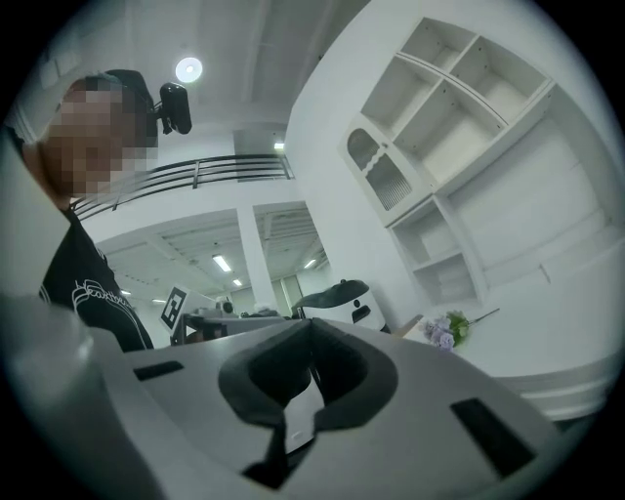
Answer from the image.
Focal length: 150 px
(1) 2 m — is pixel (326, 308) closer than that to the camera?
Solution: yes
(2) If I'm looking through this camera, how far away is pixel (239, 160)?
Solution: around 2.46 m
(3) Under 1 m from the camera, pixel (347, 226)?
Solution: no
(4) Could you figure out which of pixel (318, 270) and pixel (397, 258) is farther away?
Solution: pixel (318, 270)
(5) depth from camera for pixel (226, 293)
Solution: around 5.18 m
